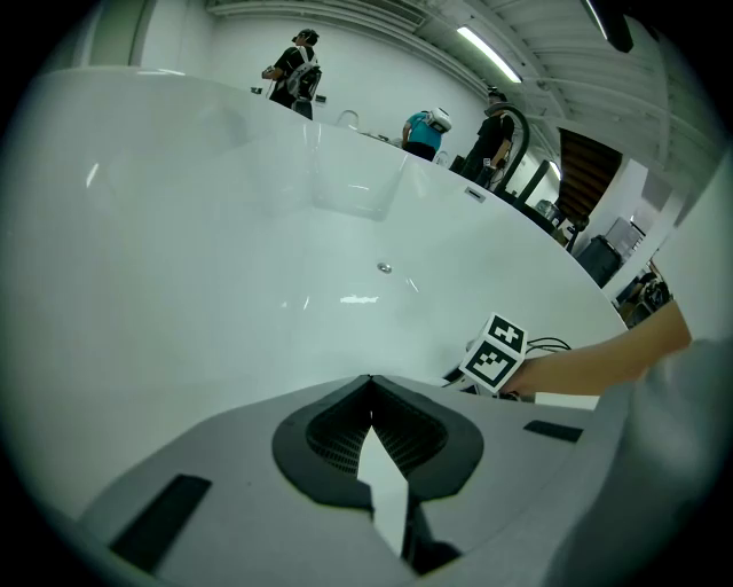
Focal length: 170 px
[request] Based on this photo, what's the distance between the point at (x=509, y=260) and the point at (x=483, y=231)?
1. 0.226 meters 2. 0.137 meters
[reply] 2
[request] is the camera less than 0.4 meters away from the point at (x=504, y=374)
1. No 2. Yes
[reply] 2
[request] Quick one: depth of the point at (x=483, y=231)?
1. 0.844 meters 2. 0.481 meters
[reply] 2
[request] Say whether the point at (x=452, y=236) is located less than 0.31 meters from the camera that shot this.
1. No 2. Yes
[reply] 1
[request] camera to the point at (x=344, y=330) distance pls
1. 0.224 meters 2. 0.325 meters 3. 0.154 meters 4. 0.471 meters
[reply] 4
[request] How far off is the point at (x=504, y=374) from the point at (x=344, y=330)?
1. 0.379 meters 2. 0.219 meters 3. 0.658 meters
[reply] 1
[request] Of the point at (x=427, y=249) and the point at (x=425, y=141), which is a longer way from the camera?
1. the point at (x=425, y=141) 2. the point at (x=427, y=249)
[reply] 1
